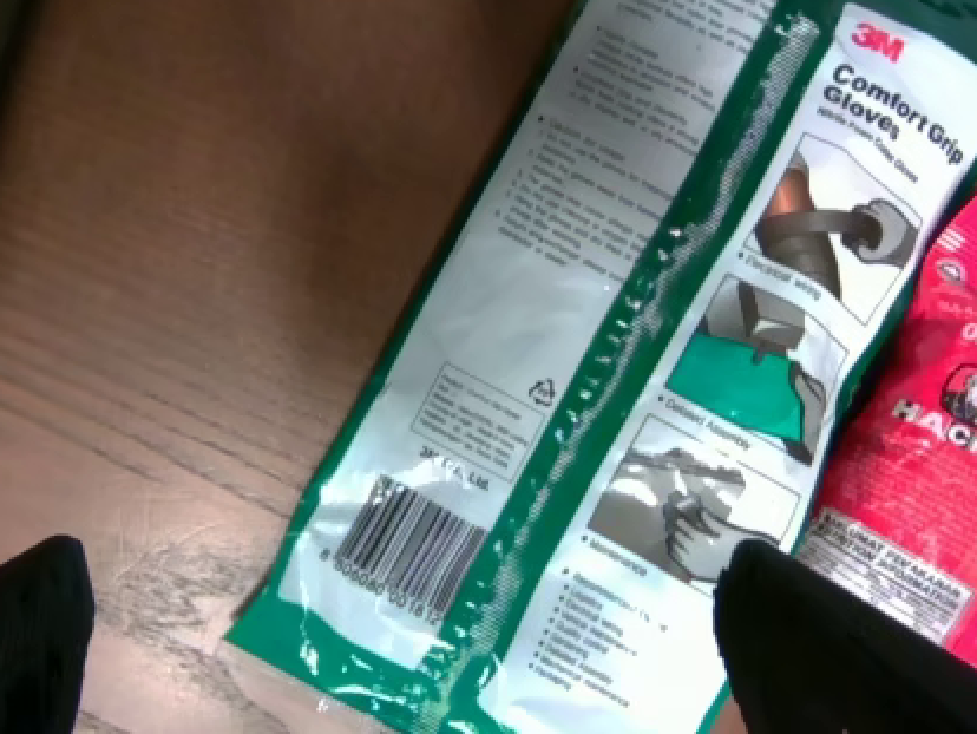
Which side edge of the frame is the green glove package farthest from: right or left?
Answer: left
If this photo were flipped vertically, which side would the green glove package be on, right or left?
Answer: right
